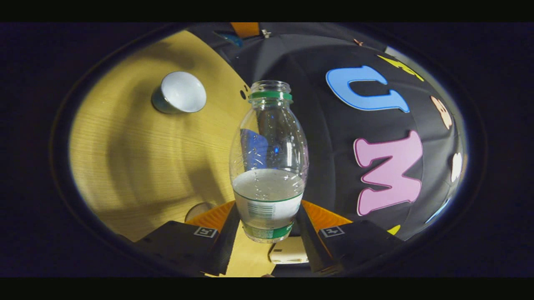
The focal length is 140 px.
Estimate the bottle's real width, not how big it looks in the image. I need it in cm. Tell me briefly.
6.0 cm wide.
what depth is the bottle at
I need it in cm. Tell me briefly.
9.0 cm.
